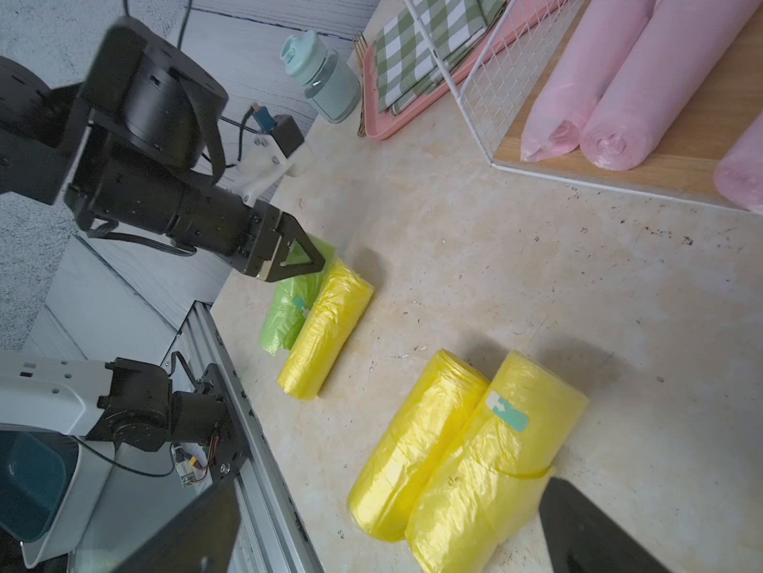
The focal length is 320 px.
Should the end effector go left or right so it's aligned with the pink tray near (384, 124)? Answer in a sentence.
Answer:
Relative to my fingers, the pink tray near (384, 124) is on my left.
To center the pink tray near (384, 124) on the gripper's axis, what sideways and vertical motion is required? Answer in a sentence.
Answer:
The alignment correction needed for the pink tray near (384, 124) in the gripper frame is 1.5 cm to the left and 9.7 cm up.
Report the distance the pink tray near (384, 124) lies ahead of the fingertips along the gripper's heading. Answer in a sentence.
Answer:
The forward offset of the pink tray near (384, 124) from the gripper's fingertips along the tool axis is 43.8 cm.
